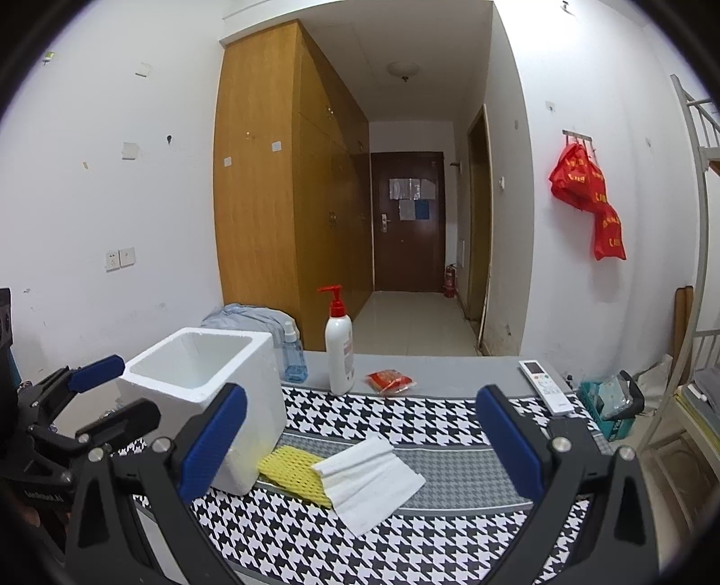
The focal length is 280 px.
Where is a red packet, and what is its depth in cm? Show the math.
Pixel: (389, 380)
Endpoints: (370, 386), (410, 377)
Apparent span = √((410 - 370)² + (386 - 377)²) = 41 px
Physical span ≈ 7.8 cm
Depth = focal length · physical span / apparent span = 280 · 7.8 / 41 = 53.3 cm
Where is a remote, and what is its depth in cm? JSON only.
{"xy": [547, 387], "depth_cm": 42.0}
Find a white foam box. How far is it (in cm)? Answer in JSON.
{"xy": [198, 365], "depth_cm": 39.2}
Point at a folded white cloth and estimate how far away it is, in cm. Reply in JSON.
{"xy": [369, 477], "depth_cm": 30.0}
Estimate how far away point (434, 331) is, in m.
2.633
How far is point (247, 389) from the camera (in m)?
0.299
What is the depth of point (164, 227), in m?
1.154
